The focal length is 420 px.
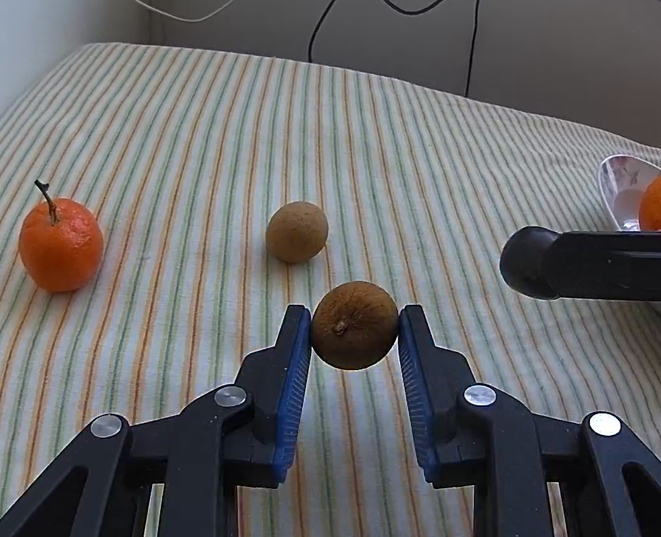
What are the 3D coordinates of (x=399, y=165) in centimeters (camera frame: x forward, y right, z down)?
(23.3, 4.0, -5.9)

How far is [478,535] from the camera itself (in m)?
0.055

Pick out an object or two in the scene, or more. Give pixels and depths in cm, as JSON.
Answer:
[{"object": "white floral-patterned plate", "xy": [620, 181], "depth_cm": 24.2}, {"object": "round tan-brown fruit", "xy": [296, 232], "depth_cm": 16.9}, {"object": "short dark stem", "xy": [52, 207], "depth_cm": 13.0}]

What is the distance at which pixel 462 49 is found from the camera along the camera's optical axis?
1.486 feet

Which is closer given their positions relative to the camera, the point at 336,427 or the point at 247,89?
the point at 336,427

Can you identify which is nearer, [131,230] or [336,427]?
[336,427]

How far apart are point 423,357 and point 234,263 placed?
0.101 meters

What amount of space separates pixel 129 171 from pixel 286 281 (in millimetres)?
101

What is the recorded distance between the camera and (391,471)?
130mm

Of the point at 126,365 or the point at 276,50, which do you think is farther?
the point at 276,50

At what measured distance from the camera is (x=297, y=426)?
0.089 metres

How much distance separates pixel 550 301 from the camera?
0.192 m

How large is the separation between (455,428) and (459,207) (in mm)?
166

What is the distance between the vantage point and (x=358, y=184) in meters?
0.219

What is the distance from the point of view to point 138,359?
13.8cm

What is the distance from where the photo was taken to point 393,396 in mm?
148

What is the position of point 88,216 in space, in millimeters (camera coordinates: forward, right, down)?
(146, -97, -18)

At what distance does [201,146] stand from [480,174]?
16.9cm
